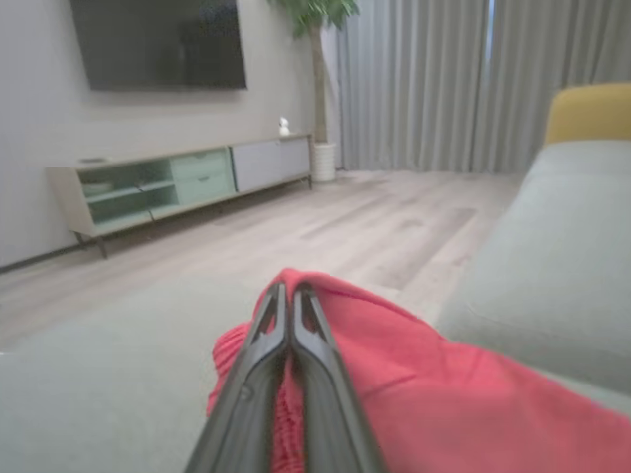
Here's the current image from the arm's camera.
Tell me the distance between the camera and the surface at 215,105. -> 2.56 m
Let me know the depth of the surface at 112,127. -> 1.99 m
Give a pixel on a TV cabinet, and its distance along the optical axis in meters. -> 177,184, 2.05 m
